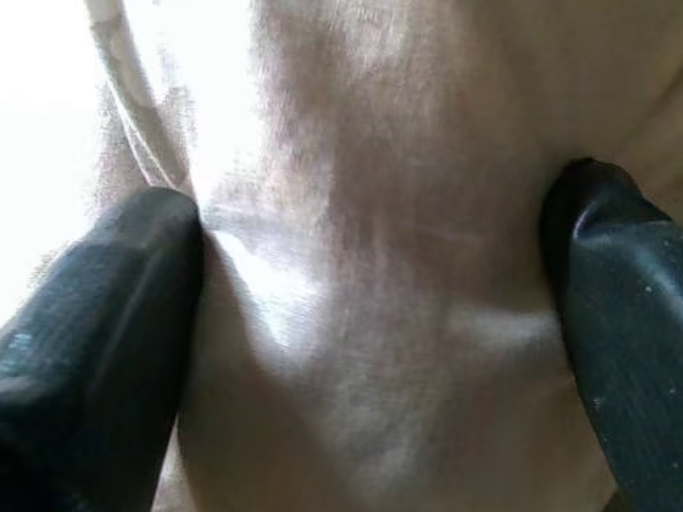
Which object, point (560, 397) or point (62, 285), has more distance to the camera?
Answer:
point (560, 397)
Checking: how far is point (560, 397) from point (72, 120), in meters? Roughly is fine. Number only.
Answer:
0.09
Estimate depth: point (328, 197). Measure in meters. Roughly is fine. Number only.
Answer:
0.07
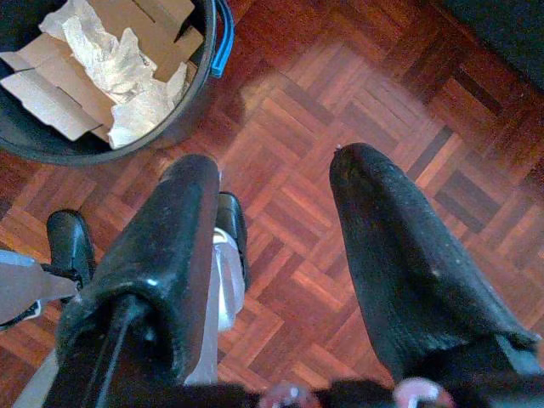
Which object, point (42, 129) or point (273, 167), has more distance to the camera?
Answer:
point (273, 167)
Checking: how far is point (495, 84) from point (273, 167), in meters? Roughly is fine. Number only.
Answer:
0.44
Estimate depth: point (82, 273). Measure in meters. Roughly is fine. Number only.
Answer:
0.59
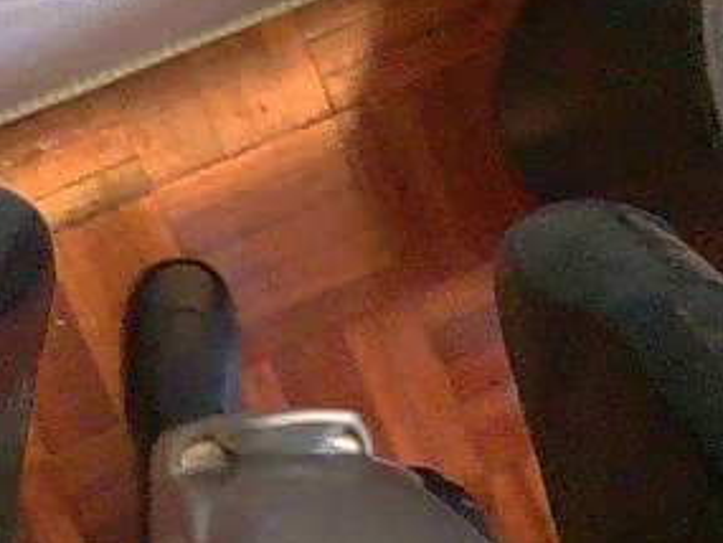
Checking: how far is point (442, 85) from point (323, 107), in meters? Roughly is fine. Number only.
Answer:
0.08
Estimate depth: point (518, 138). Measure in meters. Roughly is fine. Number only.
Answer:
0.63
